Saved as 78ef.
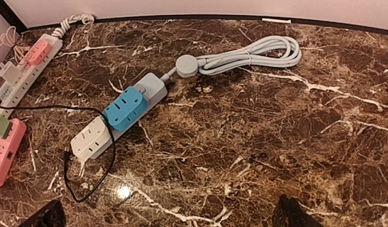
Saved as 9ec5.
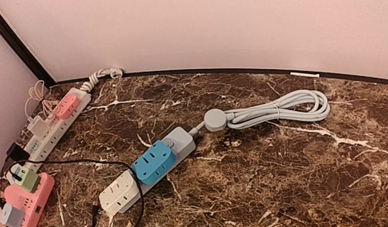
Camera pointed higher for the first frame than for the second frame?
No.

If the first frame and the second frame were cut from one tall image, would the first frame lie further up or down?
Down.

